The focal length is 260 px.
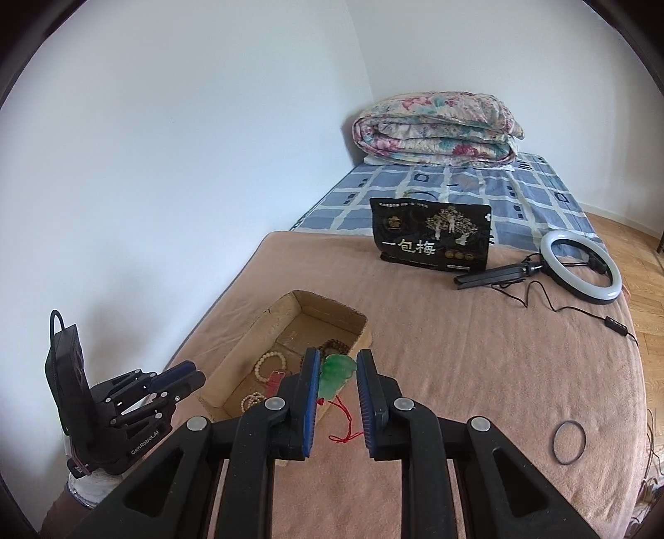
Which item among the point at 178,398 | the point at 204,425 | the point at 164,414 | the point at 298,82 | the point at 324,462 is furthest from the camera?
the point at 298,82

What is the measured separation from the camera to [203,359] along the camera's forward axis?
18.25 inches

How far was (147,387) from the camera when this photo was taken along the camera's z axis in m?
0.193

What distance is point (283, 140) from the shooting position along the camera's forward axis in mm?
704

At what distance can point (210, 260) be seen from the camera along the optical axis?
22.46 inches

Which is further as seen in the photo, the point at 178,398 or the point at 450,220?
the point at 450,220

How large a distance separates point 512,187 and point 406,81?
0.909 metres

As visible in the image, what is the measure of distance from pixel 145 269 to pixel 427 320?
21.97 inches

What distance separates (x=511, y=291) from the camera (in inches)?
16.21

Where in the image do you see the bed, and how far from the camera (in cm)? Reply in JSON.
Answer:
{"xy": [477, 353], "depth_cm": 34.9}

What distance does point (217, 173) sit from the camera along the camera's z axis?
1.747 feet

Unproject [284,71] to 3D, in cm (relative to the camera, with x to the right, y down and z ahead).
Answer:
(-16.4, -72.2, 61.3)

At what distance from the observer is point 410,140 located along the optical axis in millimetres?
928

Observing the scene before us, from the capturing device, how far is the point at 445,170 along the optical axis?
2.992 ft

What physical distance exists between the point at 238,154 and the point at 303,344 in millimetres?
508

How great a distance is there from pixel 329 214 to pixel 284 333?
1.591 ft

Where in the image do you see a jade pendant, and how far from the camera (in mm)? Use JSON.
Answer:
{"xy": [337, 374], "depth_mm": 120}

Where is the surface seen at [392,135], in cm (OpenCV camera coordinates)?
(25.3, -65.4, 93.8)

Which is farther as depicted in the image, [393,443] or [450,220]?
[450,220]
